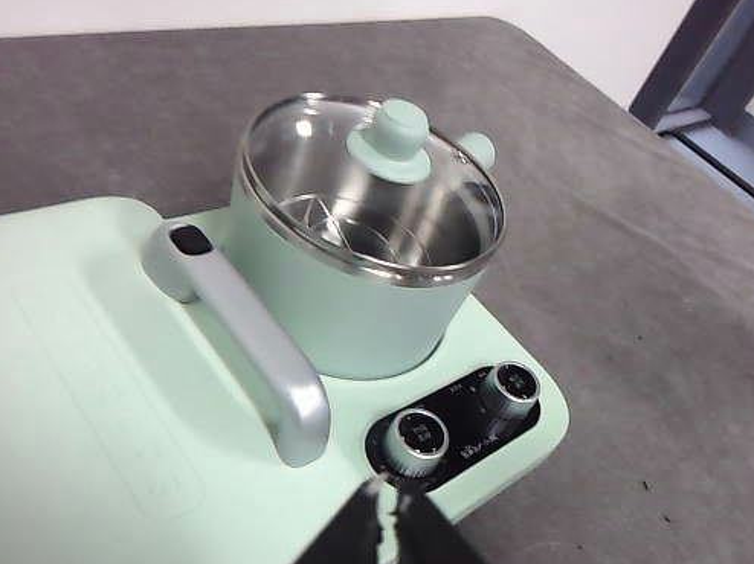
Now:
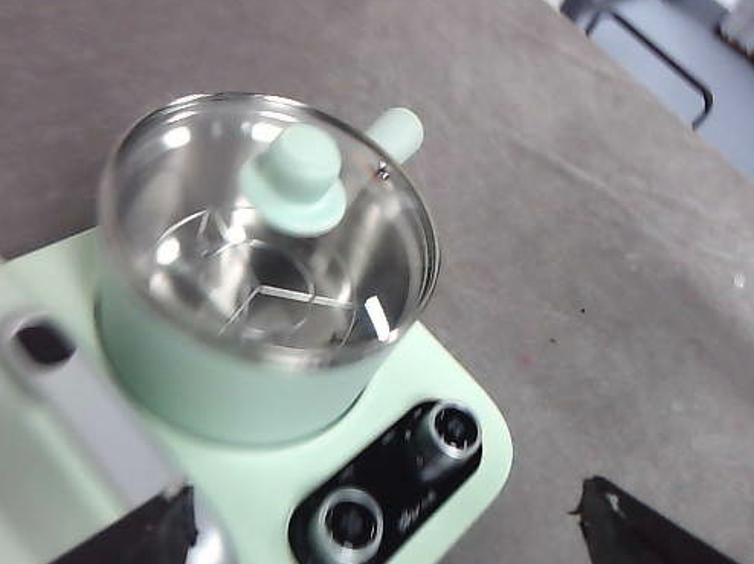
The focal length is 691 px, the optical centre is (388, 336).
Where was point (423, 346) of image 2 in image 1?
[488, 321]
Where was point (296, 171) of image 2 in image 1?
[393, 128]
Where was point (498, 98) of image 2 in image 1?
[562, 165]
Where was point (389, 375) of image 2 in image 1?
[458, 339]
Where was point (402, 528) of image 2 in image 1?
[465, 456]
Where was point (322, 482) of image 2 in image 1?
[397, 409]
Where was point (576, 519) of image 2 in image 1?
[631, 506]
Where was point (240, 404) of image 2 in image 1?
[334, 319]
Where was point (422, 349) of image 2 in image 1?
[487, 323]
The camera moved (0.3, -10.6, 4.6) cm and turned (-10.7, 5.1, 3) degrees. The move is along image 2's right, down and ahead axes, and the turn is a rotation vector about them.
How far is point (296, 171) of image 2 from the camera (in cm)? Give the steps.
Match in image 1: (393, 128)
Lens distortion: small
Without the rotation = (393, 128) rotated by (10.7, -5.1, -3) degrees = (314, -23)
Shift in y = -23 - 171 = -194 px
Pixels from centre = -23 - 336 = -359 px
Depth = (focal length * move down - pixels from centre * move ahead) / shift = (691 * (-10.6) - (-359) * 4.6) / (-194) = (-7324.6 - (-1651.4)) / (-194) = -5673.2 / (-194) = 29.2 cm
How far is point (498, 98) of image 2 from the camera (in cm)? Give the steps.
Match in image 1: (562, 165)
Lens distortion: small
Without the rotation = (562, 165) rotated by (10.7, -5.1, -3) degrees = (494, 16)
Shift in y = 16 - 98 = -82 px
Pixels from centre = 16 - 336 = -320 px
Depth = (focal length * move down - pixels from centre * move ahead) / shift = (691 * (-10.6) - (-320) * 4.6) / (-82) = (-7324.6 - (-1472)) / (-82) = -5852.6 / (-82) = 71.4 cm
